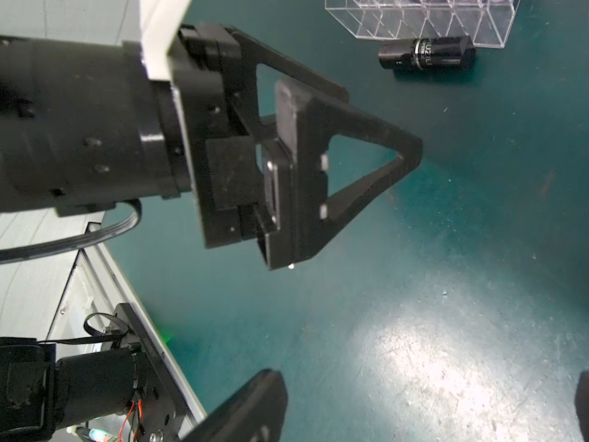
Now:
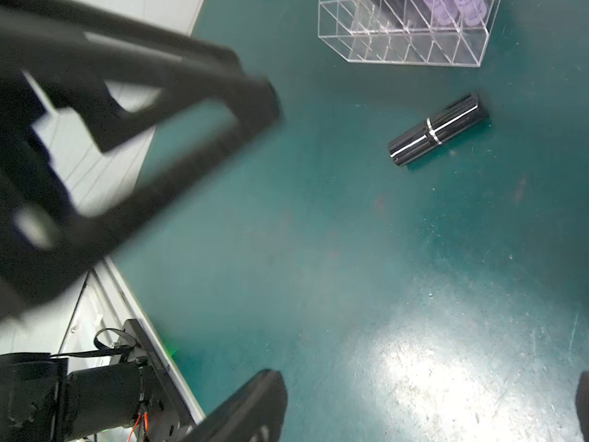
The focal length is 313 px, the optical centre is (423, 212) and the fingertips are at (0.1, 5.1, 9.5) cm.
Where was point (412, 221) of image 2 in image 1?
[425, 214]
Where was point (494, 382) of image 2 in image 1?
[513, 389]
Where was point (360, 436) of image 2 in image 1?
[366, 436]
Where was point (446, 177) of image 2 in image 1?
[463, 168]
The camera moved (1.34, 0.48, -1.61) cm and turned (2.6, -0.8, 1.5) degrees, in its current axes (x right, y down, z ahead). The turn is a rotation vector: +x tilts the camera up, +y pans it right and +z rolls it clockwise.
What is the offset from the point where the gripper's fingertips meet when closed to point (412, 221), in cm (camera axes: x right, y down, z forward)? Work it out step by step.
Same point in image 1: (425, 214)
Lens distortion: small
Corrected for the turn = (425, 214) rotated by (-2.6, 0.8, -1.5) degrees = (430, 228)
Disparity in x = 430 − 412 = 18 px
Pixels from centre = 430 − 423 = 7 px
Depth = (focal length × move right − pixels from centre × move ahead) / disparity = (313 × 1.34 − 7 × (-1.61)) / 18 = (419.42 − (-11.27)) / 18 = 430.69 / 18 = 23.9 cm
Right of the camera = (x − centre x) × depth / focal length = (412 − 423) × 23.9 / 313 = -0.8 cm
Down from the camera = (y − centre y) × depth / focal length = (221 − 212) × 23.9 / 313 = 0.7 cm
Offset = (right, down, depth) − fingertips = (-0.8, 0.7, 23.9) − (0.1, 5.1, 9.5) = (-0.9, -4.4, 14.4) cm
Would the fingertips close on that exact spot? no
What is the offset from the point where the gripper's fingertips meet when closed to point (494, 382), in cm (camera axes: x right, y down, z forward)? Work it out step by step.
Same point in image 1: (513, 389)
Lens distortion: small
Corrected for the turn = (513, 389) rotated by (-2.6, 0.8, -1.5) degrees = (525, 406)
Disparity in x = 525 − 494 = 31 px
Pixels from centre = 525 − 423 = 102 px
Depth = (focal length × move right − pixels from centre × move ahead) / disparity = (313 × 1.34 − 102 × (-1.61)) / 31 = (419.42 − (-164.22)) / 31 = 583.64 / 31 = 18.8 cm
Right of the camera ≈ 4.3 cm
Down from the camera ≈ 9.6 cm
Offset = (right, down, depth) − fingertips = (4.3, 9.6, 18.8) − (0.1, 5.1, 9.5) = (4.2, 4.5, 9.3) cm
Would the fingertips close on that exact spot? no
